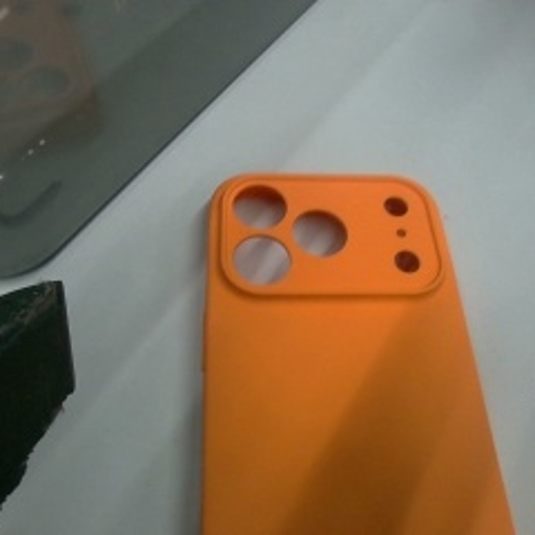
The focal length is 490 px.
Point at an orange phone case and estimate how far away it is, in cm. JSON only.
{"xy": [351, 451], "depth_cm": 12.2}
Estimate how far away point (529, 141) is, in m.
0.191
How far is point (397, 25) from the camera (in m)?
0.220
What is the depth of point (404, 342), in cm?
13.6
